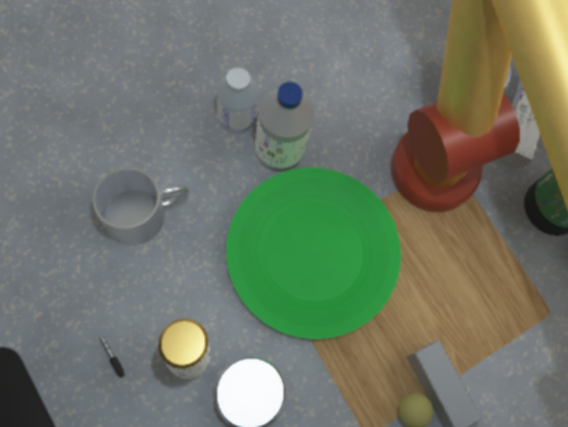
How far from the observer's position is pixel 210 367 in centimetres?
88.7

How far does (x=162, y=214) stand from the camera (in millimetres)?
915

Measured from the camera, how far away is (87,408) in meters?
0.862

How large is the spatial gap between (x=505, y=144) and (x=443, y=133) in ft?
0.293

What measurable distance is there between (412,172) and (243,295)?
285mm

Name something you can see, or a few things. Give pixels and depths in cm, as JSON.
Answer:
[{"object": "bottle", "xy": [283, 128], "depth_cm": 85.1}, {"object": "ball", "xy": [416, 411], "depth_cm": 84.7}, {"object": "can", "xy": [184, 348], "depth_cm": 76.0}]

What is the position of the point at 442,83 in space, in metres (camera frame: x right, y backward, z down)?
(0.184, -0.788, -0.152)

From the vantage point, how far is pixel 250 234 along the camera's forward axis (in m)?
0.930

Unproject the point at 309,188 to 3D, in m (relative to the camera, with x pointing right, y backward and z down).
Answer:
(0.035, -0.957, -0.034)

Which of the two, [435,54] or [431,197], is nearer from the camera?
[431,197]

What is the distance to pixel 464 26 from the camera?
2.291 ft

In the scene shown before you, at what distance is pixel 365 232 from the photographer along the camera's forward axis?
948 mm

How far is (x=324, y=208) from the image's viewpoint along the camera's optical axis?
37.68 inches

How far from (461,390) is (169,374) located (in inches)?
14.20

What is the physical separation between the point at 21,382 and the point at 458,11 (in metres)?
0.654

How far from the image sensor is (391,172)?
0.978 metres
